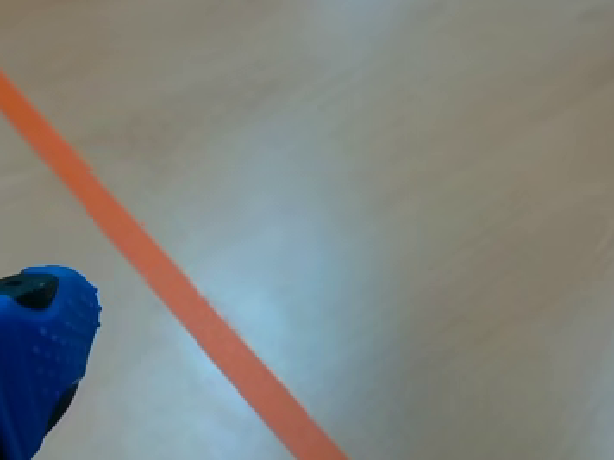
The camera depth at point column 106, row 74 is 468 millimetres.
The straight-line distance between point column 145, row 341 and point column 326, row 347 is 92 millimetres.
In the depth comparison of point column 544, row 281 and point column 402, row 37, the closer one is point column 544, row 281.
The Euclidean distance from point column 402, row 37 to point column 475, row 347 measures 269 millimetres.
Taking depth into account, point column 544, row 281 and point column 190, row 383 are 205 millimetres apart.
